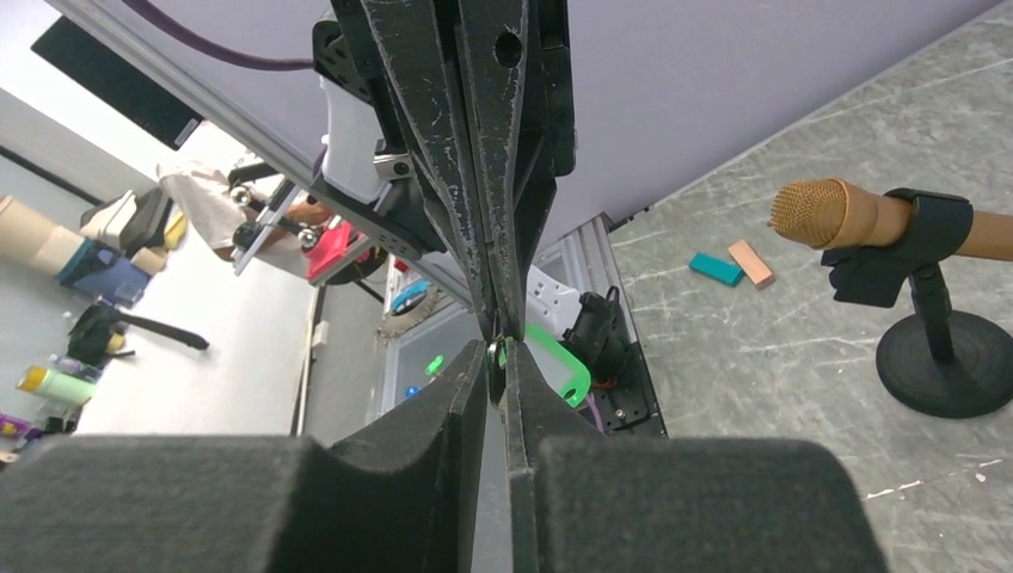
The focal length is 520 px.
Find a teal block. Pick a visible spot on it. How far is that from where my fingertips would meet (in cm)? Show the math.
Where the fingertips would meet: at (495, 349), depth ≈ 14.9 cm
Teal block: at (712, 267), depth ≈ 71.7 cm
Forward = object depth - fingertip depth = 71.7 - 14.9 = 56.8 cm
Right of the fingertips ≈ 27.8 cm
Down from the fingertips ≈ -4.1 cm
Distance = sqrt(forward^2 + right^2 + down^2) = sqrt(56.8^2 + 27.8^2 + (-4.1)^2) = 63.4 cm
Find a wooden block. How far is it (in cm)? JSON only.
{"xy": [757, 271], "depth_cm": 66.7}
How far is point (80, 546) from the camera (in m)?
0.029
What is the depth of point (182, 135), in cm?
83.1
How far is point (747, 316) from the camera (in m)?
0.658
